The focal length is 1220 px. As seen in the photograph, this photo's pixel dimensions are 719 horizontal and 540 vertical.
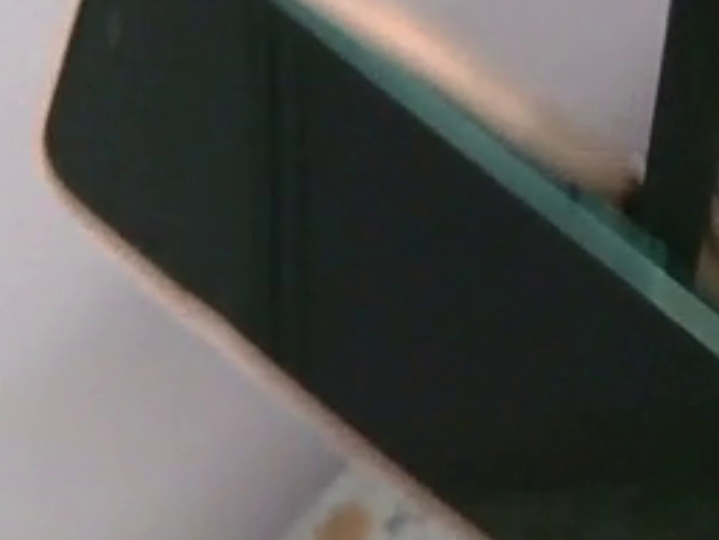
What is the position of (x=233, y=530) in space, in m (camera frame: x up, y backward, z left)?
(-0.114, -0.545, 0.054)

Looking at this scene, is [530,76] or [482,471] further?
[530,76]

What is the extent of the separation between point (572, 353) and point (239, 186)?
0.063 metres

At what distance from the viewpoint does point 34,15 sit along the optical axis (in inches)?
16.79

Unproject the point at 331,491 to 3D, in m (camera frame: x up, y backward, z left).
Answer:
(-0.098, -0.550, 0.011)

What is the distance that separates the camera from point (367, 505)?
1.749 feet

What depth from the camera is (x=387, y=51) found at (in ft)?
0.598

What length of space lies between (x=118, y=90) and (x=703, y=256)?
0.102 meters

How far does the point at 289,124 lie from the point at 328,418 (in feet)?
0.188

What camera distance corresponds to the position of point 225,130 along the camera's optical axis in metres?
0.202

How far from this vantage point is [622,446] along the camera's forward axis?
188 millimetres

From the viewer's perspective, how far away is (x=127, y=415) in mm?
497

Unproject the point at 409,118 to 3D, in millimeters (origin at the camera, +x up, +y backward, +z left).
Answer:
(23, -181, -8)

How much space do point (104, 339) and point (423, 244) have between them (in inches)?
12.23

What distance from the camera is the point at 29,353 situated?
1.526 ft

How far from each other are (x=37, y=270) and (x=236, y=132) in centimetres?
27.4

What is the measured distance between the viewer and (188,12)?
0.194 meters

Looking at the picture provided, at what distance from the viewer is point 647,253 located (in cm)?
17.4

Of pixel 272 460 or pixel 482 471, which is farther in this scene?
pixel 272 460

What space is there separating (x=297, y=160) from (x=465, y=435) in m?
0.054
